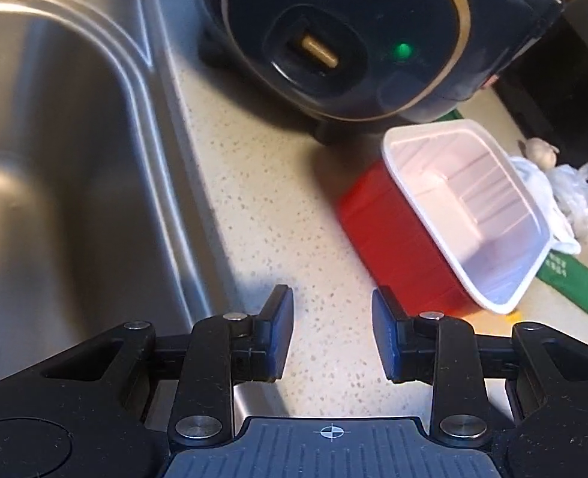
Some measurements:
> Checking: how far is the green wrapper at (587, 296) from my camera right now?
~418 millimetres
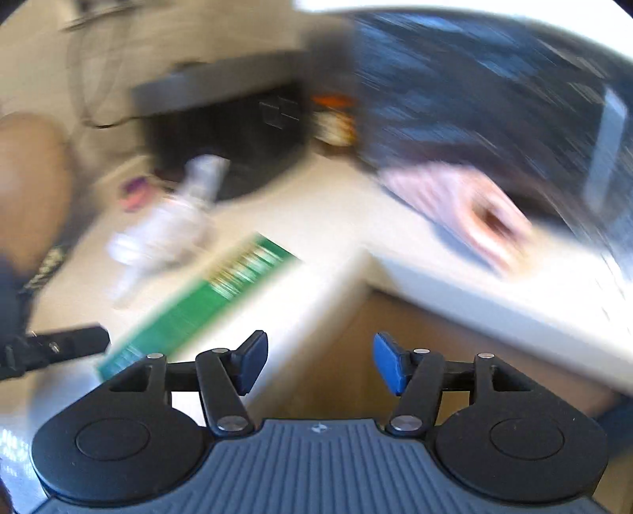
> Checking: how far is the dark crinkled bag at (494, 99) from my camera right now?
~269 millimetres
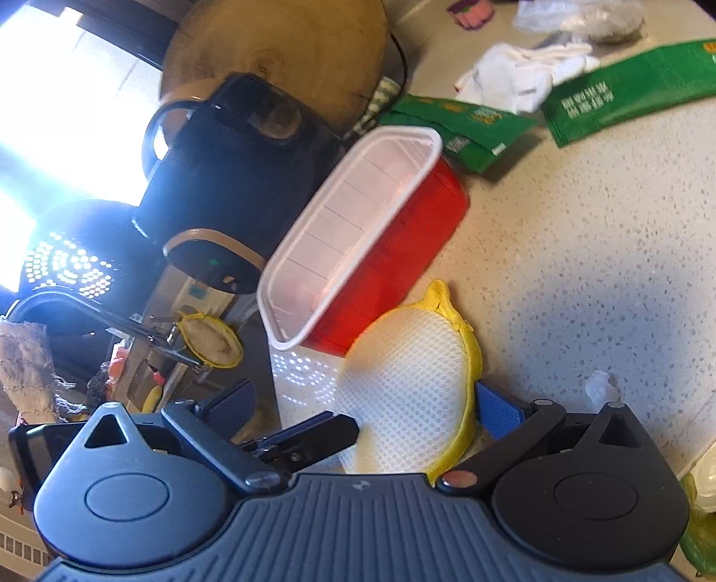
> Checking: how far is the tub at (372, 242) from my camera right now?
~183 millimetres
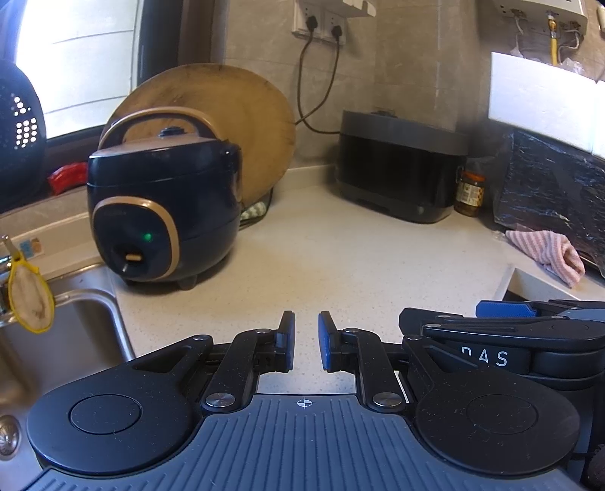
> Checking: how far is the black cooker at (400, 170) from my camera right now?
~574 millimetres
